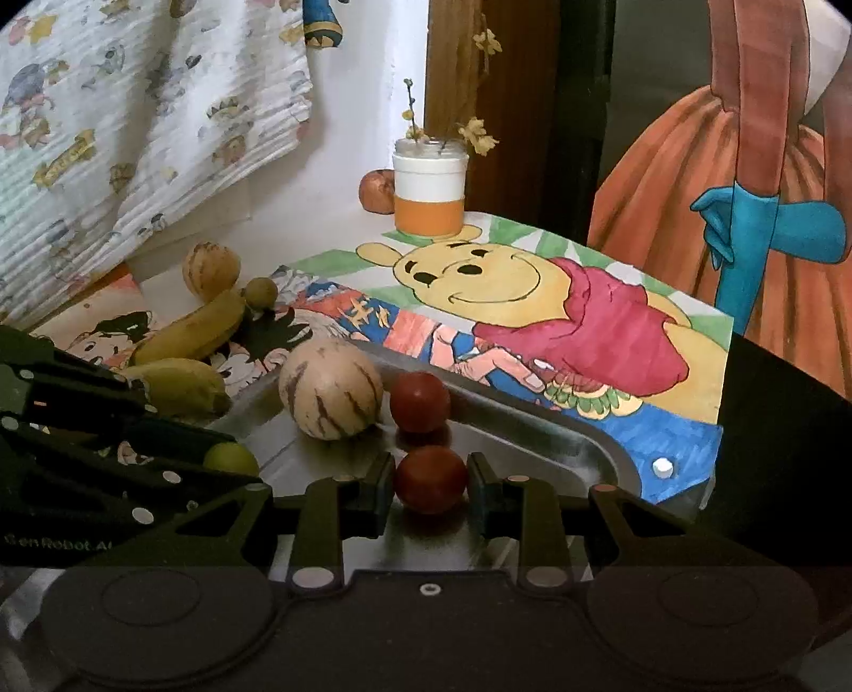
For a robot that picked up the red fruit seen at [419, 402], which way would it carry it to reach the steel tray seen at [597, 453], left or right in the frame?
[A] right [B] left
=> A
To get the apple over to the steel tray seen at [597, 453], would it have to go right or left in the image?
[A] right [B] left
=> A
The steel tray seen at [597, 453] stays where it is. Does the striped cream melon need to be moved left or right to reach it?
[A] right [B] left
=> A
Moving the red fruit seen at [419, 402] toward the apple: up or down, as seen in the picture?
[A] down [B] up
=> B
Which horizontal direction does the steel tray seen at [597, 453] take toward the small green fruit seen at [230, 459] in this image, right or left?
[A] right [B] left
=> B
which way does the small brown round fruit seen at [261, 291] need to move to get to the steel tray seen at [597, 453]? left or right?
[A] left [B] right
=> B
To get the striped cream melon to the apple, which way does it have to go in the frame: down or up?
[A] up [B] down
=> A
